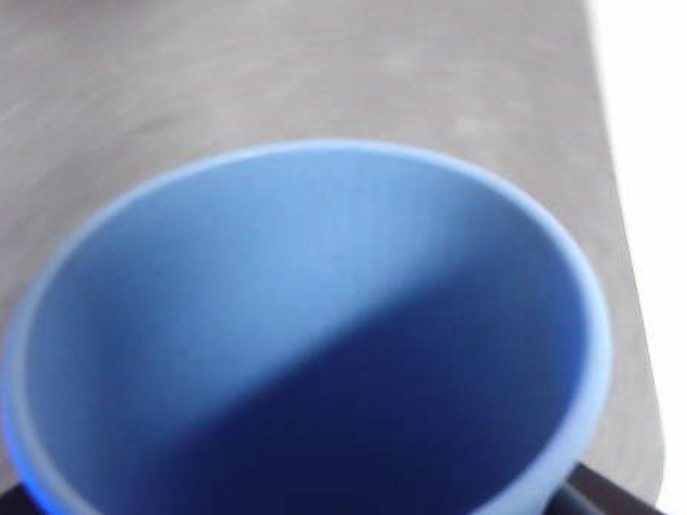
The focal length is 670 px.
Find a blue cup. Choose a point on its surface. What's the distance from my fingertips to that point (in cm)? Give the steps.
Where the fingertips would meet: at (319, 439), depth ~ 13.4 cm
Blue cup: at (303, 379), depth ~ 13.7 cm
Ahead = object depth - fingertip depth = 13.7 - 13.4 = 0.3 cm
Right of the fingertips ~ -0.3 cm
Down from the fingertips ~ -1.2 cm
Total distance = sqrt(ahead**2 + right**2 + down**2) = sqrt(0.3**2 + (-0.3)**2 + (-1.2)**2) = 1.3 cm
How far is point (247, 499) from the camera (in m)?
0.10
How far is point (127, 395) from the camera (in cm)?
10.7
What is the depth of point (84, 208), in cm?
24.5
